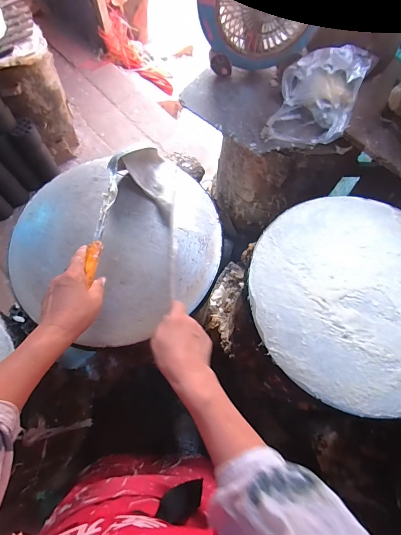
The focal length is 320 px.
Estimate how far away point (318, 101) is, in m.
0.579
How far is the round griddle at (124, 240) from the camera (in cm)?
58.3
